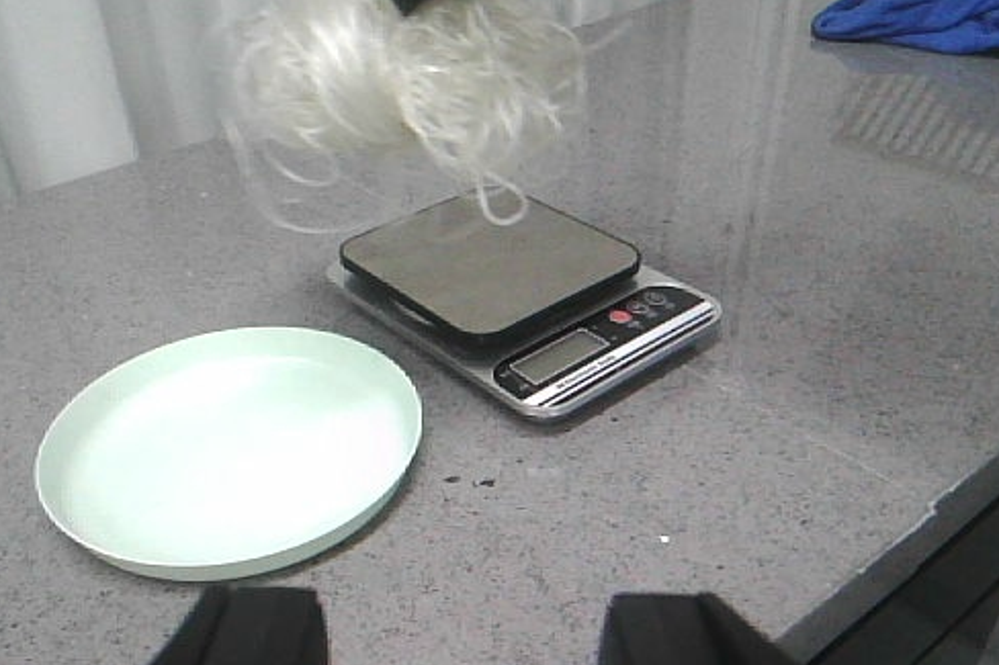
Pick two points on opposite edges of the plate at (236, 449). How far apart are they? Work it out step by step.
Physical size ≈ 17.9 cm
Opposite edges: (39, 496), (420, 412)
Size in the image = sqrt((420 - 39)^2 + (496 - 412)^2) = 390 px
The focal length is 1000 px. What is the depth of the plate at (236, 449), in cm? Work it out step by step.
Distance from the camera = focal length * physical size / size in the image = 1000 * 17.9 / 390 = 45.9 cm
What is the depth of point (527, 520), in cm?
45.9
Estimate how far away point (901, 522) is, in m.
0.449
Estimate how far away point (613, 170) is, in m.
0.761
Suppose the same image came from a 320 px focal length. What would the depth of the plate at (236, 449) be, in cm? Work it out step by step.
Distance from the camera = focal length * physical size / size in the image = 320 * 17.9 / 390 = 14.7 cm
